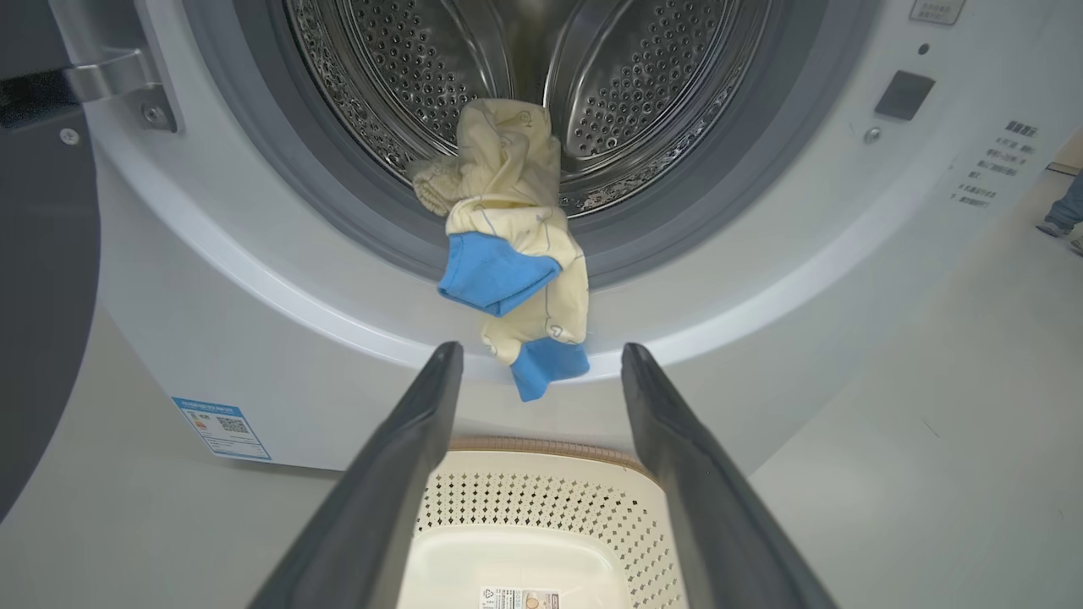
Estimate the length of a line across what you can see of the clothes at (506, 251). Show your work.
Real size: about 19.7 cm
Endpoints: (470, 103), (542, 394)
Size in pixels = sqrt((542 - 470)^2 + (394 - 103)^2) = 300 px
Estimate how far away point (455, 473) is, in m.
0.372
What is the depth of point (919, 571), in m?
0.476
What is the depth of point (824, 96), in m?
0.194
